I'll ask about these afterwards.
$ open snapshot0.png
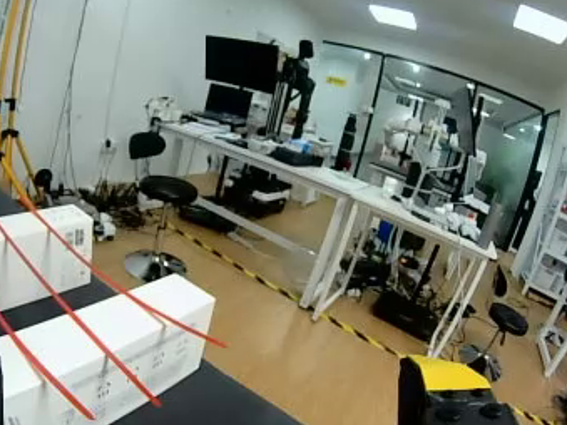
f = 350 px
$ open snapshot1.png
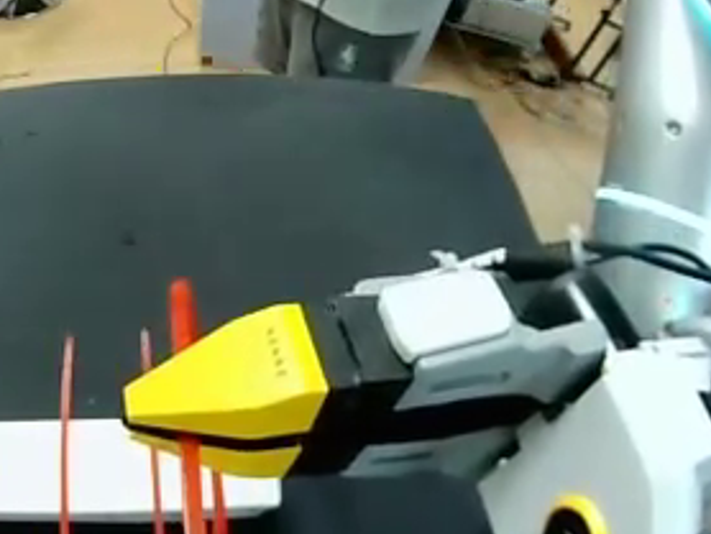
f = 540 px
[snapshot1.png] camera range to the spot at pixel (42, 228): 1.6 feet
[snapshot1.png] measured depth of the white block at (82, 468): 0.9 feet
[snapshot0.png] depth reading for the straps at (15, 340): 0.7 feet
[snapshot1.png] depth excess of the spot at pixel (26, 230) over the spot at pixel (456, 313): 1.1 feet
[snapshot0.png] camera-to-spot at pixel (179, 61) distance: 10.2 feet
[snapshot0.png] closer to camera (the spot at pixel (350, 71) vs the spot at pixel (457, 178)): the spot at pixel (457, 178)
